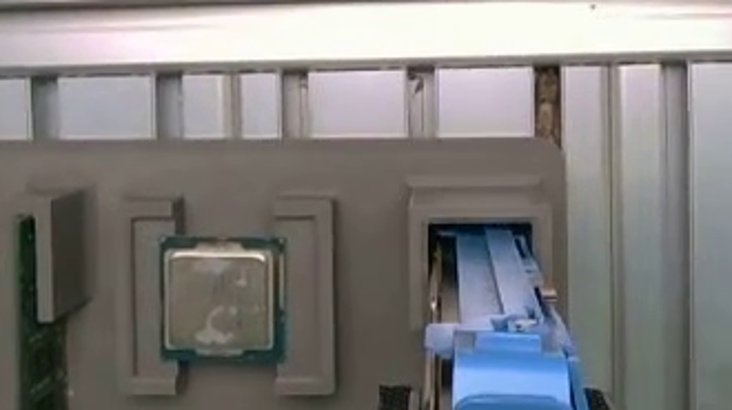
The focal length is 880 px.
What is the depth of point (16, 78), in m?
0.278
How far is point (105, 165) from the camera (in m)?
0.270
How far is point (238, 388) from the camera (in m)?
0.269
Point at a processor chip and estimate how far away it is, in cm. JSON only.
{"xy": [220, 280], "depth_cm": 25.8}
